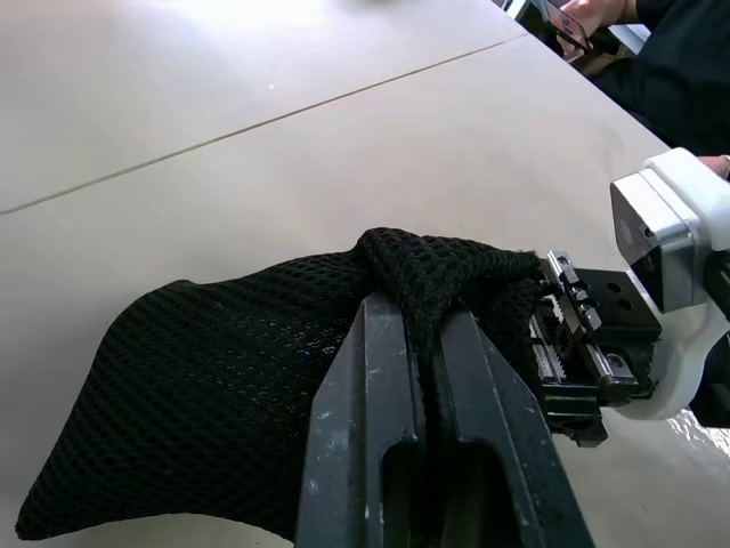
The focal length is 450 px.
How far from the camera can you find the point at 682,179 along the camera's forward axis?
13.7cm

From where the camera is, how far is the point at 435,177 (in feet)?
1.068

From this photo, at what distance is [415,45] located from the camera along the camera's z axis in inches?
17.03

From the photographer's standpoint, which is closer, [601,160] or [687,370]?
[687,370]

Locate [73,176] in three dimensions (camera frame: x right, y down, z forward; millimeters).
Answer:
(-144, -49, 220)

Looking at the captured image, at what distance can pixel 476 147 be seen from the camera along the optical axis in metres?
0.369

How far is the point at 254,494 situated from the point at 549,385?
0.086 m

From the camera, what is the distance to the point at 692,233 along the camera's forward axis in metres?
0.130

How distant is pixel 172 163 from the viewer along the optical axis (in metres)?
0.247

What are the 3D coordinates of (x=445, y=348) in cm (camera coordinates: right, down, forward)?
(1.2, 1.1, 6.6)

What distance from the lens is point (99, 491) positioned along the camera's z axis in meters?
0.099

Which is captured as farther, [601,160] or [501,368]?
[601,160]

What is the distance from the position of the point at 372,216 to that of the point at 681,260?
17.5cm

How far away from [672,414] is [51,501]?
0.178 metres

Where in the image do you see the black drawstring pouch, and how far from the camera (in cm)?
(228, 401), 9.5 cm

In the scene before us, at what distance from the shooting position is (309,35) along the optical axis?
37.3 cm

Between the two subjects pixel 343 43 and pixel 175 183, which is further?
pixel 343 43

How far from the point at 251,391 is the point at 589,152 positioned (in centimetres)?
45.2
